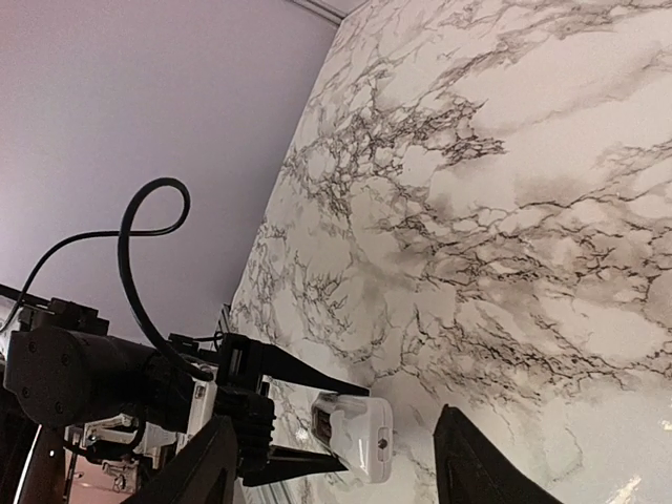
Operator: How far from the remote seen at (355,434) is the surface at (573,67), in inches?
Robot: Estimated: 10.5 in.
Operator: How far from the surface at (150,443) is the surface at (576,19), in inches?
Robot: Estimated: 54.9 in.
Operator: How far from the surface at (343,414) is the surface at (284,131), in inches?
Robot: Estimated: 26.7 in.
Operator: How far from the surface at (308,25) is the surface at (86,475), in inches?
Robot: Estimated: 170.5 in.
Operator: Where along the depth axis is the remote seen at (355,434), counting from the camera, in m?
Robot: 0.180 m or so.
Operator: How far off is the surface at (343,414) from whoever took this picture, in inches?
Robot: Somewhere near 7.7 in.
